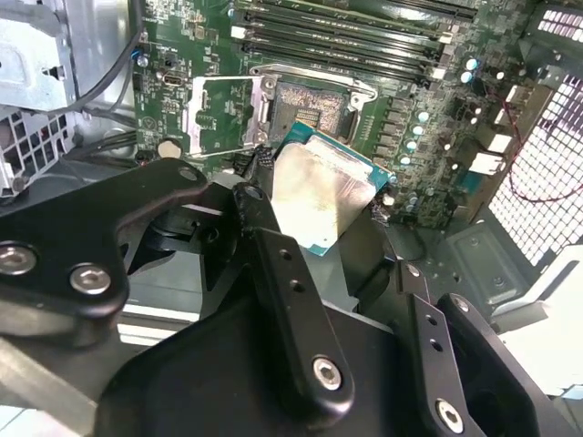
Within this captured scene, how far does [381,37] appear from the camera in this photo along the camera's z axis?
0.263 metres

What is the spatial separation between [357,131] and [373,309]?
22.2 centimetres

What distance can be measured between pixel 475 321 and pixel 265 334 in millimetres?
68

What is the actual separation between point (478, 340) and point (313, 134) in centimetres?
8.6

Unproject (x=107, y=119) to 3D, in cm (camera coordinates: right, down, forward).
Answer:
(-16.5, -8.8, 32.4)

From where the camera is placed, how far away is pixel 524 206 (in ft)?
0.867

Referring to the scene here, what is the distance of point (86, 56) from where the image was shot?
29.0cm

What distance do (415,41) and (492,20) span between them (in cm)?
5.5

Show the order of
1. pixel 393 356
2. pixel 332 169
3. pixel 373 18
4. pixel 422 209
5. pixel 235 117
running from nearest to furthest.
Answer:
pixel 393 356, pixel 332 169, pixel 373 18, pixel 235 117, pixel 422 209

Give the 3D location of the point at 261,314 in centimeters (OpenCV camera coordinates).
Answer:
(-0.6, 2.1, 7.6)

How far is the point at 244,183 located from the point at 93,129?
27.7 centimetres

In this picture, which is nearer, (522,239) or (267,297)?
(267,297)

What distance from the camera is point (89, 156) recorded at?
1.117 ft

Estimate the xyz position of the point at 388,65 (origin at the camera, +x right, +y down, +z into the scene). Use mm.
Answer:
(75, -116, 275)

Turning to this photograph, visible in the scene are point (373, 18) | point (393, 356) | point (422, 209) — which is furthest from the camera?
point (422, 209)

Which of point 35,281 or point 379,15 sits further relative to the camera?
point 379,15

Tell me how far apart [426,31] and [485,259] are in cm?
17.4

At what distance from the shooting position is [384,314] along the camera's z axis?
10.4 centimetres

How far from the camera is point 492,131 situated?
0.282m

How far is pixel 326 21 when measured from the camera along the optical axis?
0.257 meters

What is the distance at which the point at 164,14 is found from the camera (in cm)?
25.9

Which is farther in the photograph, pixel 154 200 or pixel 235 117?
pixel 235 117

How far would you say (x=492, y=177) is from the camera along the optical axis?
0.304 meters
